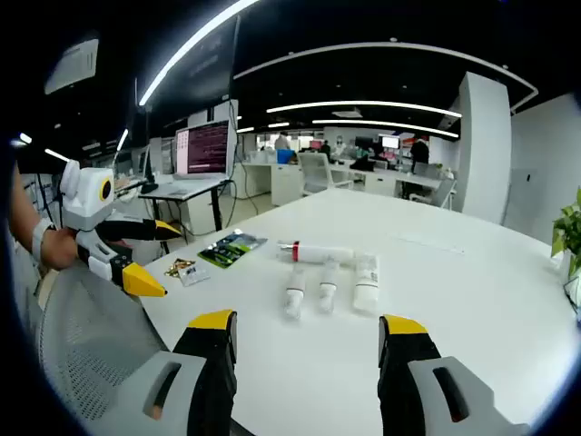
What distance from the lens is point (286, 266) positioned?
398 mm

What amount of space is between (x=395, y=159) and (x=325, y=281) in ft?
16.115

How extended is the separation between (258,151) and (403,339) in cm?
366.8

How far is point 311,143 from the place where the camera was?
515.7 centimetres

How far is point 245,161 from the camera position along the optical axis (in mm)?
3565

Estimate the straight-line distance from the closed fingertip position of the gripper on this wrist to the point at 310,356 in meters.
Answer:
0.132

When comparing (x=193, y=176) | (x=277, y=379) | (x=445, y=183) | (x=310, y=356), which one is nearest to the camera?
(x=277, y=379)

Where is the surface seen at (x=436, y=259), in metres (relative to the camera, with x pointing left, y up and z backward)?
(-0.350, -0.082, -0.413)

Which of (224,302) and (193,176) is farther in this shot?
(193,176)

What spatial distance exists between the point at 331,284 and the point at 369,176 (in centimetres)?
228.7

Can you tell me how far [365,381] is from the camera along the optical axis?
0.164m

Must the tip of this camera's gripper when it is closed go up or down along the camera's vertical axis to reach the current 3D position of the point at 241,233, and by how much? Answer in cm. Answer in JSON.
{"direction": "up", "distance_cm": 3.8}

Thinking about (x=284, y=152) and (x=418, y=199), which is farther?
(x=284, y=152)

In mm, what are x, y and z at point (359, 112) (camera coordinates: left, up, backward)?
(-1607, 3323, -4633)

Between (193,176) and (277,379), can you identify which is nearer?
(277,379)

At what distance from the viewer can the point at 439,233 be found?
56.7 cm

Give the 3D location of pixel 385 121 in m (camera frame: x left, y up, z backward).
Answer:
(-2.376, 3.080, -4.567)

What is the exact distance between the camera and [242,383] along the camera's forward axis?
15.9 cm

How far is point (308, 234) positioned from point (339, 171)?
7.070 ft

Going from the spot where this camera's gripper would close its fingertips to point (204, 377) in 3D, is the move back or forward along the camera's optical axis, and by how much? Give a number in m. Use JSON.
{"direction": "back", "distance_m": 0.080}

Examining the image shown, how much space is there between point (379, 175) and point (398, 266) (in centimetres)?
212.4

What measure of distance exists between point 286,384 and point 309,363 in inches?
1.60

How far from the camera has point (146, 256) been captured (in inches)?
53.43

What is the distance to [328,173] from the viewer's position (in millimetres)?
1933

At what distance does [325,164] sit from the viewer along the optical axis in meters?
1.889

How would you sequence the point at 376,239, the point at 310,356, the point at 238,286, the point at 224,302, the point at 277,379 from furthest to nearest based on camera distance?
the point at 376,239
the point at 238,286
the point at 224,302
the point at 310,356
the point at 277,379

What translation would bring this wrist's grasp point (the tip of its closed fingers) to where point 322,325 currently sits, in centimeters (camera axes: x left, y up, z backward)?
(-1.7, -8.7, -12.6)
